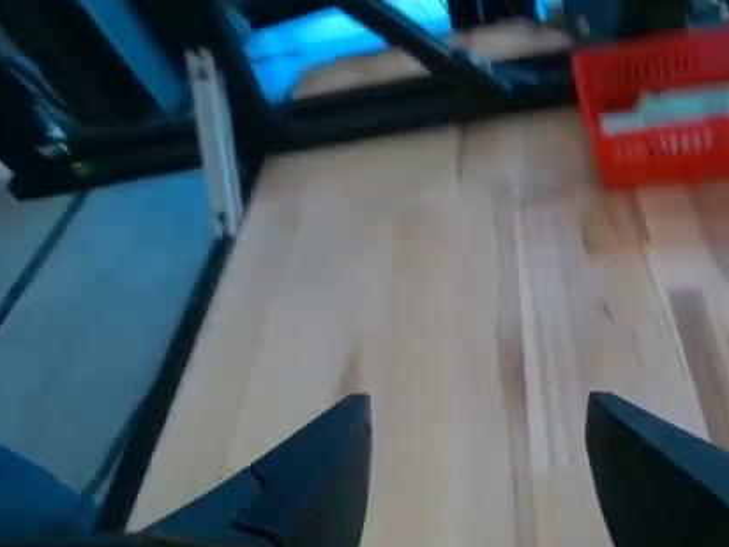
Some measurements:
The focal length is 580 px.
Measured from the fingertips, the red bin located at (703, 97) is 416mm away.
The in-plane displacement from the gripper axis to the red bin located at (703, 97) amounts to 192mm right and 62mm up.
